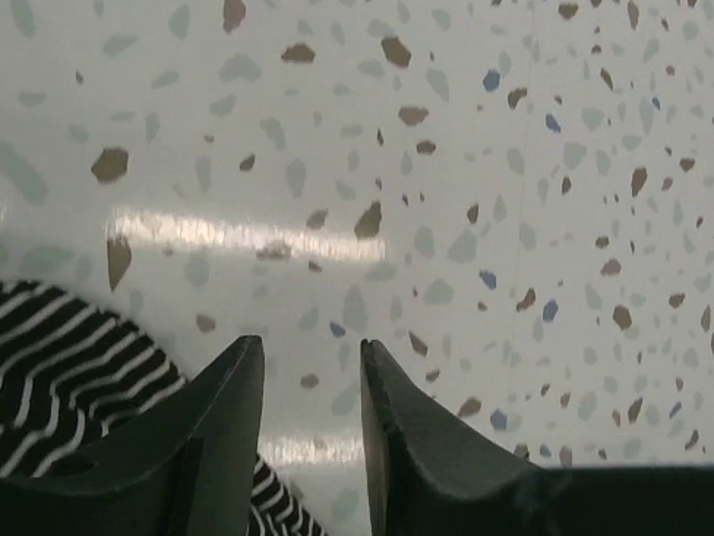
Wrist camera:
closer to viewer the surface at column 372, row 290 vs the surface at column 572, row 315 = The surface at column 372, row 290.
